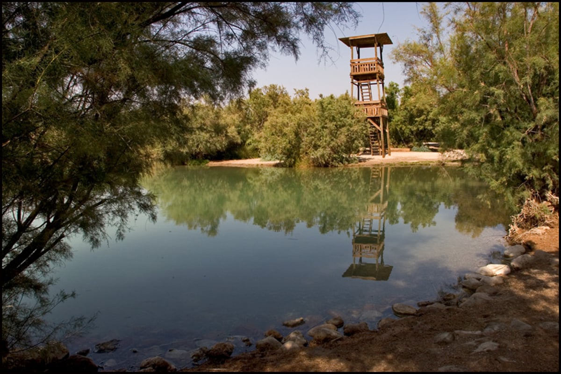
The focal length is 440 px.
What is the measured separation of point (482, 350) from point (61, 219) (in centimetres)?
375

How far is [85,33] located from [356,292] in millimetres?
4758

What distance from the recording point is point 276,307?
19.3 ft

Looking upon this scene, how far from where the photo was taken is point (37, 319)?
4008 mm

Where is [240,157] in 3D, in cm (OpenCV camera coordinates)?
(-304, -224, 3369)

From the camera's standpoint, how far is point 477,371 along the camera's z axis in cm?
312

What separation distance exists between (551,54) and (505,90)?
92 cm

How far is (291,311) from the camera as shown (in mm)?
5738

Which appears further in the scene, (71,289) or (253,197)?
(253,197)

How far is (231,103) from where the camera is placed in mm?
5770

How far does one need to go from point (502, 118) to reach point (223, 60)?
589 cm

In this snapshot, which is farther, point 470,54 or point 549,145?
point 470,54

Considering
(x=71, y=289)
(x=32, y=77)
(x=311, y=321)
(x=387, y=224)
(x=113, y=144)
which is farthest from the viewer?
(x=387, y=224)

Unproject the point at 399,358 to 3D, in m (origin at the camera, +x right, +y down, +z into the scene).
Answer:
(0.99, 1.44, 3.71)

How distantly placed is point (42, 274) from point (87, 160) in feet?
4.51

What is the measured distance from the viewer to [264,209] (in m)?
13.5

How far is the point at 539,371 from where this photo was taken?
3.04 metres

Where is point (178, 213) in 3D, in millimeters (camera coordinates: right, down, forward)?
(-3009, 785, 13039)

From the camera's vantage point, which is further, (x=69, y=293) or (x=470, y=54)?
(x=470, y=54)

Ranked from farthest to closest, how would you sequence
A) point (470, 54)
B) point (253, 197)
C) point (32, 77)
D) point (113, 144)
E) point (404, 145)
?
point (404, 145), point (253, 197), point (470, 54), point (113, 144), point (32, 77)

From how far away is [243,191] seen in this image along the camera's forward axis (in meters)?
17.5

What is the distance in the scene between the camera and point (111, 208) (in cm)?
451

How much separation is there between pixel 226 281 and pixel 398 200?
347 inches
